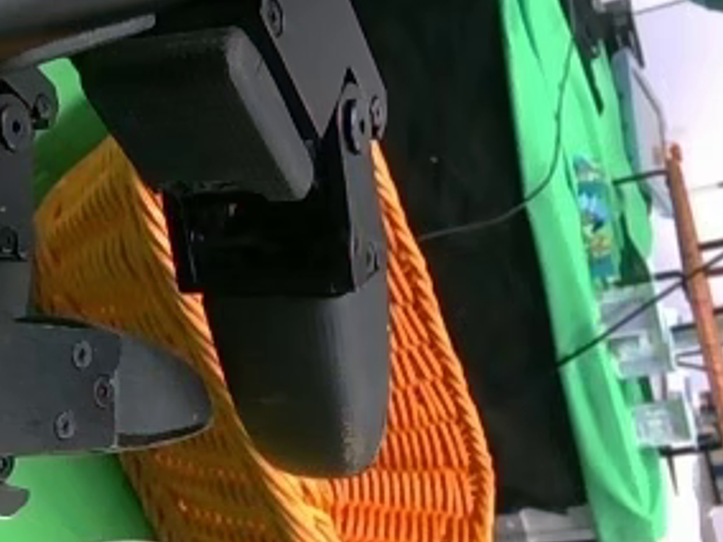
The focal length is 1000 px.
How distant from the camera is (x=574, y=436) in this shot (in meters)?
1.08

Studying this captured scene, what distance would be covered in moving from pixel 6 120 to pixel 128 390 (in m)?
0.04

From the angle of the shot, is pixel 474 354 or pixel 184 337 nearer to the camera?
pixel 184 337

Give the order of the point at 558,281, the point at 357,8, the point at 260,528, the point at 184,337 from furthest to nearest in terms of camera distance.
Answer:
the point at 558,281 → the point at 357,8 → the point at 260,528 → the point at 184,337

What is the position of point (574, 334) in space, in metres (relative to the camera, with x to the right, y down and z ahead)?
(0.208, 0.063, 1.025)

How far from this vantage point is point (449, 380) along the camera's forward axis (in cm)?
51.0

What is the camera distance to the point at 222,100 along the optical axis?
0.370 feet

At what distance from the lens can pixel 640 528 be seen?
111.7 centimetres

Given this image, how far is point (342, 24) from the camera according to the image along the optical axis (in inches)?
5.36

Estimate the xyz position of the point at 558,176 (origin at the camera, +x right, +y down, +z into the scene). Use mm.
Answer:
(188, -91, 993)

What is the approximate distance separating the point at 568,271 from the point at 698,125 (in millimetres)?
1169

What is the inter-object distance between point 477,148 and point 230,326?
0.82 m

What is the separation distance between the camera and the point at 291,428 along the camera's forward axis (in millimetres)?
147

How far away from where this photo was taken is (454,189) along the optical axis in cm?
97.1

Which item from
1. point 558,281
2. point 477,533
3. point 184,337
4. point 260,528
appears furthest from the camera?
point 558,281

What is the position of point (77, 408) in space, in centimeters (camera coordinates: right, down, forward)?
(-3.3, 1.6, 11.2)

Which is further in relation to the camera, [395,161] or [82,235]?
[395,161]

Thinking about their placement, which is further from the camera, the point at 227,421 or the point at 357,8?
the point at 357,8

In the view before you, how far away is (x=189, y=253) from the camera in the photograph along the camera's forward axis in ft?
0.48

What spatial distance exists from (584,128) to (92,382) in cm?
109.3

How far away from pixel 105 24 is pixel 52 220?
0.27 m

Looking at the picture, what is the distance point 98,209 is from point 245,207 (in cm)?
18.6

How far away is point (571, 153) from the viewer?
105.4cm
